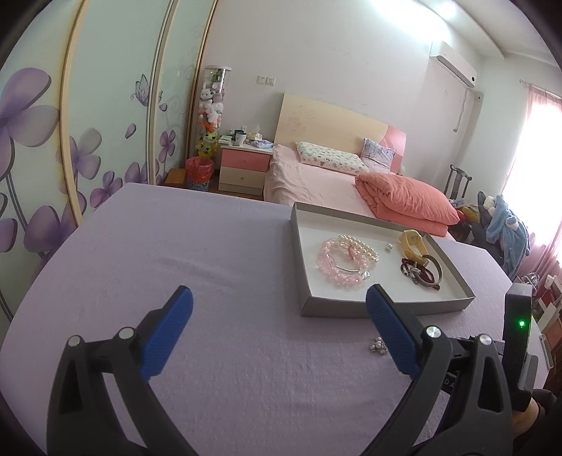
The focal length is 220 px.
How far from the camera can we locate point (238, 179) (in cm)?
191.4

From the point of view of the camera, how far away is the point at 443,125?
198.7 centimetres

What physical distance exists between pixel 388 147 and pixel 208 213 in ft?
7.751

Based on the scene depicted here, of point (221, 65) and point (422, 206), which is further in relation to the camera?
point (221, 65)

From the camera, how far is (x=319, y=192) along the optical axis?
1.331 m

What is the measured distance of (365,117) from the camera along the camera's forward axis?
1917 mm

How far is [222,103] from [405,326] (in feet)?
6.854

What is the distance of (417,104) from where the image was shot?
6.084ft

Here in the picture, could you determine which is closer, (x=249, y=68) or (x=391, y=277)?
(x=391, y=277)

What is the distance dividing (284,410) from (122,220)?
13.28 inches

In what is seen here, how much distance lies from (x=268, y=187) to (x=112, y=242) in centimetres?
145.8

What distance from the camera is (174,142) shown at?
5.195 feet

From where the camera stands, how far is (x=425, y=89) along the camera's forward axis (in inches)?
68.39

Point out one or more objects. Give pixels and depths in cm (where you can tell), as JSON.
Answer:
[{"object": "nightstand", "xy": [244, 165], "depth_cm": 184.3}, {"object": "bed", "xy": [334, 179], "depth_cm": 160.4}, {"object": "flowered wardrobe", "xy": [53, 140]}, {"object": "grey tray", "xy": [309, 310], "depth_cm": 21.5}, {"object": "table", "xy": [176, 246], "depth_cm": 26.5}]

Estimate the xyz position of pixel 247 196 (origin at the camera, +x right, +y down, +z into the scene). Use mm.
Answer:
(-298, -293, 1920)

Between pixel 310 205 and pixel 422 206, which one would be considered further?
pixel 422 206

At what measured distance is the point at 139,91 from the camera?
2.760 ft

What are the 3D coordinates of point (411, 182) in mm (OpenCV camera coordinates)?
(900, -318, 1256)
